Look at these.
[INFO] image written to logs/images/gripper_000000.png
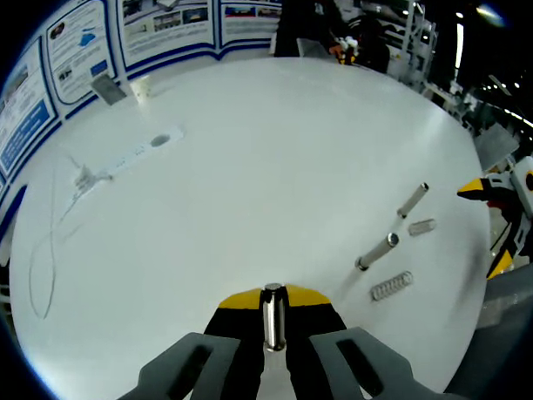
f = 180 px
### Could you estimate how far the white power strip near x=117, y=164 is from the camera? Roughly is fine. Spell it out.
Two hundred fifty-one millimetres.

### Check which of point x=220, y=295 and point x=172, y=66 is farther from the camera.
Point x=172, y=66.

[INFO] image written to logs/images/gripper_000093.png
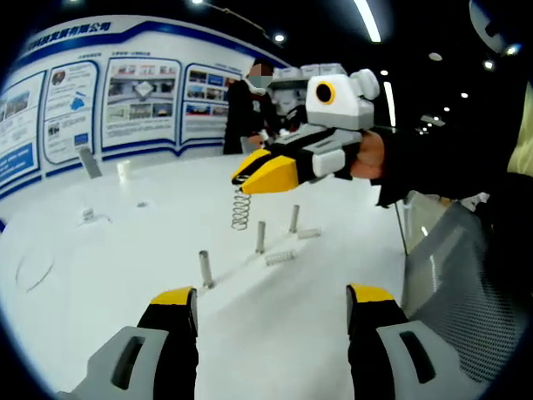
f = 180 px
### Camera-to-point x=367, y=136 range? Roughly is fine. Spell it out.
One hundred eighty-four millimetres.

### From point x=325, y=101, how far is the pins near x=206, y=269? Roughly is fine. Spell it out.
Two hundred forty millimetres.

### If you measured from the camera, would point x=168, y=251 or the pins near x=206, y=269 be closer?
The pins near x=206, y=269.

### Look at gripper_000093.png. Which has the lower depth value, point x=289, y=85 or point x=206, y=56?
Point x=206, y=56.

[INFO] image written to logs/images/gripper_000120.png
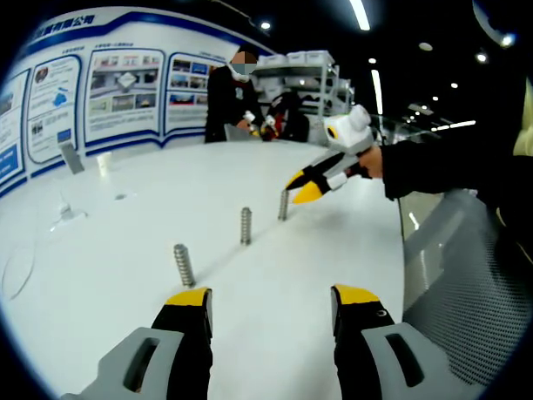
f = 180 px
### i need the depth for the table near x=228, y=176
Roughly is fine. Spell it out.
Five hundred seventy millimetres.

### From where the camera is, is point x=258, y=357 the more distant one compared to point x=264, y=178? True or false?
False.

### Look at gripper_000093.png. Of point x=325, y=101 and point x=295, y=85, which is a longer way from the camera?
Point x=295, y=85.

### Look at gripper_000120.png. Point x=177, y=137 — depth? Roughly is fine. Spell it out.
Two thousand ninety millimetres.

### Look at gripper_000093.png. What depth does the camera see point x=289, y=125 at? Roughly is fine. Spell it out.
Two thousand three hundred eighty-six millimetres.

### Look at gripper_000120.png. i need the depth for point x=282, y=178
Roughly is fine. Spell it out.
Five hundred eighty-seven millimetres.

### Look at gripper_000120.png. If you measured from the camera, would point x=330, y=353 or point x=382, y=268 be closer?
Point x=330, y=353.

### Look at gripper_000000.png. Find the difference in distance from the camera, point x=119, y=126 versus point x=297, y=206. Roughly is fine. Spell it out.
One hundred forty-six millimetres.

